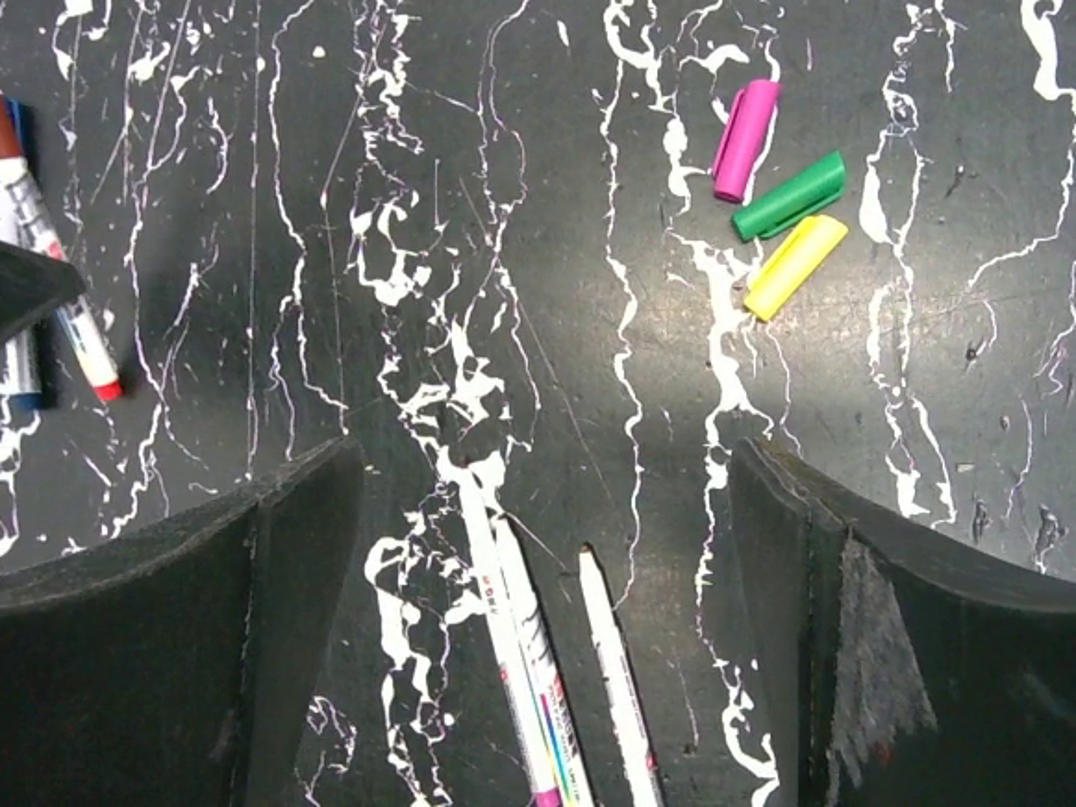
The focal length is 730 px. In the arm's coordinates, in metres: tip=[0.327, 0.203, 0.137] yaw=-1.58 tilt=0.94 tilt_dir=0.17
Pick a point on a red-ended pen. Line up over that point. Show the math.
Red-ended pen: at (17, 186)
Going straight down, the gripper lands at: (632, 426)
Error right in the image ≈ -0.267 m
Error up in the image ≈ 0.102 m
Image right, in the arm's axes = (cos(yaw), sin(yaw)) = (cos(-1.58), sin(-1.58)) = (-0.009, -1.000)
Image up, in the arm's axes = (-sin(yaw), cos(yaw)) = (1.000, -0.009)
Move = error right * image right + error up * image up = -0.267 * (-0.009, -1.000) + 0.102 * (1.000, -0.009) = (0.104, 0.266) m
New position = tip + move = (0.327, 0.203) + (0.104, 0.266) = (0.431, 0.469) m
Length of the move = sqrt(0.104^2 + 0.266^2) = 0.286 m
Lined up already (within 0.02 m)? 0.286 >= 0.02, so no
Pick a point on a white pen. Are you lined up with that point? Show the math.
White pen: at (606, 635)
Going straight down, the gripper lands at: (632, 426)
Error right in the image ≈ -0.008 m
Error up in the image ≈ -0.075 m
Image right, in the arm's axes = (cos(yaw), sin(yaw)) = (cos(-1.58), sin(-1.58)) = (-0.009, -1.000)
Image up, in the arm's axes = (-sin(yaw), cos(yaw)) = (1.000, -0.009)
Move = error right * image right + error up * image up = -0.008 * (-0.009, -1.000) + (-0.075) * (1.000, -0.009) = (-0.075, 0.009) m
New position = tip + move = (0.327, 0.203) + (-0.075, 0.009) = (0.252, 0.212) m
Length of the move = sqrt((-0.075)^2 + 0.009^2) = 0.076 m
Lined up (within 0.02 m)? 0.076 >= 0.02, so no
